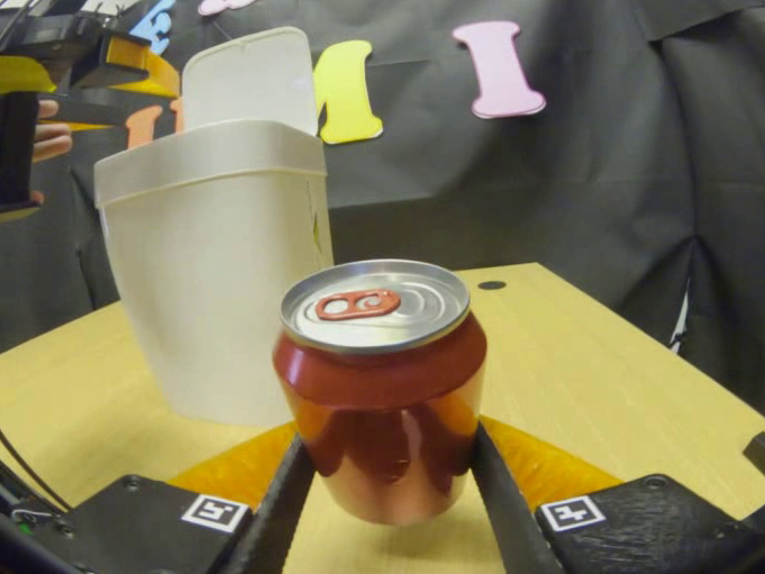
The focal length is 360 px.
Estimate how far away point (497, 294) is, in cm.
58.9
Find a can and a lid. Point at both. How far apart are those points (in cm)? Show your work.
Can: pixel (380, 349), depth ~ 7.8 cm
Lid: pixel (371, 307), depth ~ 9.2 cm
Difference across the image ~ 1.0 cm
Depth difference = 9.2 - 7.8 = 1.4 cm
Total distance = sqrt(difference across the image**2 + depth difference**2) = sqrt(1.0**2 + 1.4**2) = 1.7 cm
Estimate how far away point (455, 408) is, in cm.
8.8
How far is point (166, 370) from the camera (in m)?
0.282
